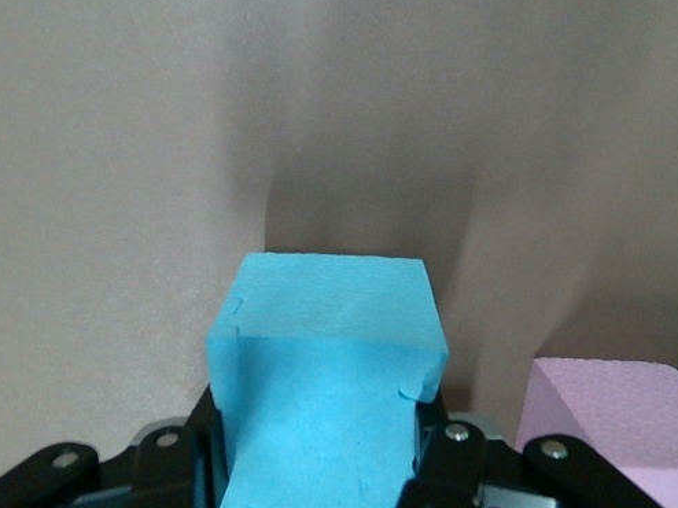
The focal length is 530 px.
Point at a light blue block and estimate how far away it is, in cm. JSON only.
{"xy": [328, 346], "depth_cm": 12.3}
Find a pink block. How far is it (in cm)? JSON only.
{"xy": [649, 422], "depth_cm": 17.8}
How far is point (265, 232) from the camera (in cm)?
19.2
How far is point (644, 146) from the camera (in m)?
0.19
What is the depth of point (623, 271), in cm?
20.5
